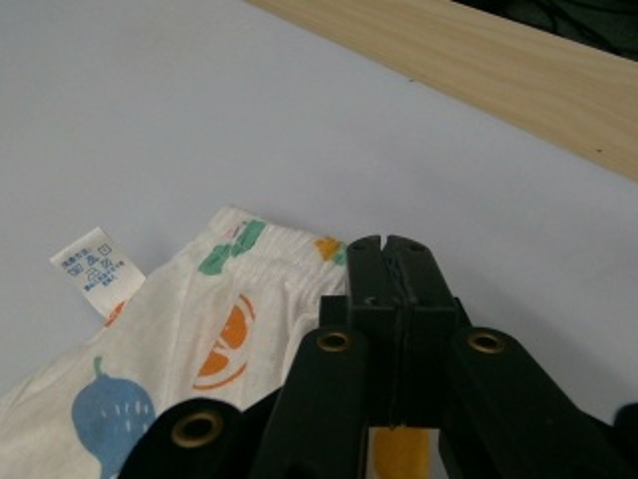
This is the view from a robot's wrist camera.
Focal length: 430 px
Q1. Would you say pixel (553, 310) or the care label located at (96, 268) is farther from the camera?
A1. care label located at (96, 268)

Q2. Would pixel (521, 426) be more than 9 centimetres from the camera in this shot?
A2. No

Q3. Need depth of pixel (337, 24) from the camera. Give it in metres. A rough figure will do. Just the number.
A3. 0.30

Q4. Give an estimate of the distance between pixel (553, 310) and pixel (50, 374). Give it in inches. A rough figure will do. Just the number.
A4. 7

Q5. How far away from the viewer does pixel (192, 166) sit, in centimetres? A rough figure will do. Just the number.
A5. 22

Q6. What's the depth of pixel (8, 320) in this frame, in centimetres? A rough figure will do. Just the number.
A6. 19

